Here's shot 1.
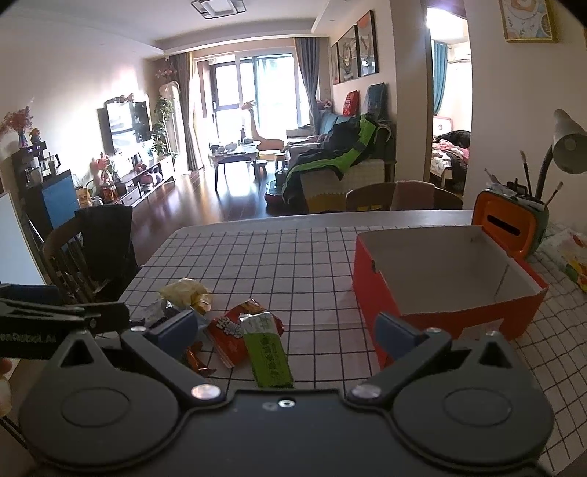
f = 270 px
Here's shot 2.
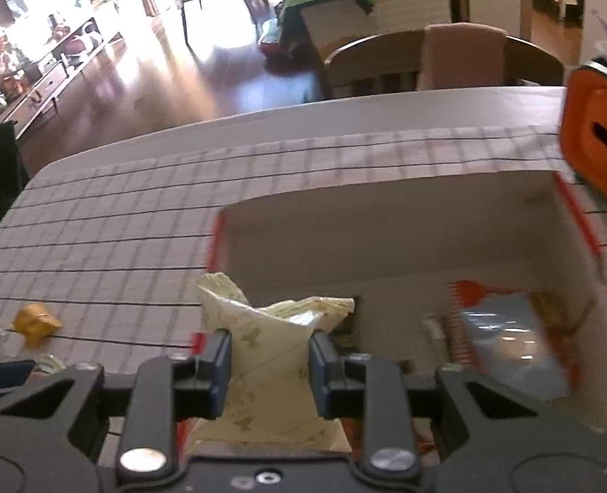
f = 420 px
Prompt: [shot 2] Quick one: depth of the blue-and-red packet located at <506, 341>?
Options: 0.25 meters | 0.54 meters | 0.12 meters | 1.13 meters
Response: 0.25 meters

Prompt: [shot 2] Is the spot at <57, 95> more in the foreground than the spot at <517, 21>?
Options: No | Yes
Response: No

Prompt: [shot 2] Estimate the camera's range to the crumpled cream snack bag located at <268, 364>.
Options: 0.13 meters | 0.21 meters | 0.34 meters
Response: 0.13 meters

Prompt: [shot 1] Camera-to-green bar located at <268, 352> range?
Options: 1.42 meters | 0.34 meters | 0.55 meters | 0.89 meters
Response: 0.34 meters

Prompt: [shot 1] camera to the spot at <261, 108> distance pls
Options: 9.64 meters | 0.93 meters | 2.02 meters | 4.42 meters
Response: 4.42 meters

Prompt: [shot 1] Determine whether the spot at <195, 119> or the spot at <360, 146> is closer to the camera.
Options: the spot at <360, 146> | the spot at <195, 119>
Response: the spot at <360, 146>

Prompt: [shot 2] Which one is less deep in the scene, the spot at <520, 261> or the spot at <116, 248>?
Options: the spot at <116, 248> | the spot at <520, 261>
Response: the spot at <520, 261>

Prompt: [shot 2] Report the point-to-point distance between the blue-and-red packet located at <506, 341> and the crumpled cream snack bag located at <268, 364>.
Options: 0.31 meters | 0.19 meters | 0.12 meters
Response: 0.19 meters

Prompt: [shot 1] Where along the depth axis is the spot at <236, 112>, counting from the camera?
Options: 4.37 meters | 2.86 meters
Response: 4.37 meters

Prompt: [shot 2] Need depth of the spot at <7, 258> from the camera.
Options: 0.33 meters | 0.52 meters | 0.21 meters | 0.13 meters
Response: 0.52 meters

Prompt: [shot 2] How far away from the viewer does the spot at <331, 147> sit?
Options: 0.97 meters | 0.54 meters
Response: 0.54 meters

